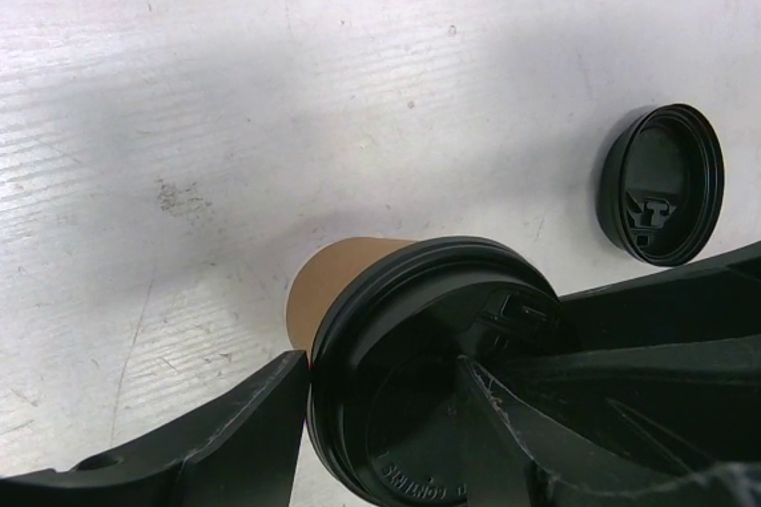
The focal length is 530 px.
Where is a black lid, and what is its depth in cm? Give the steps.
Location: (661, 174)
Endpoints: (649, 262), (676, 104)
Size in the image = √((676 - 649)² + (262 - 104)²) = 160 px
Physical size ≈ 9.0 cm
Distance from the camera = focal length × physical size / size in the image = 530 × 9.0 / 160 = 29.8 cm
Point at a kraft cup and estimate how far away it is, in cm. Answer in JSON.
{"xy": [330, 270], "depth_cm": 19.5}
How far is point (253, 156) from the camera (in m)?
0.206
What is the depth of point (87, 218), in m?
0.184
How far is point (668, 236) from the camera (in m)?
0.319
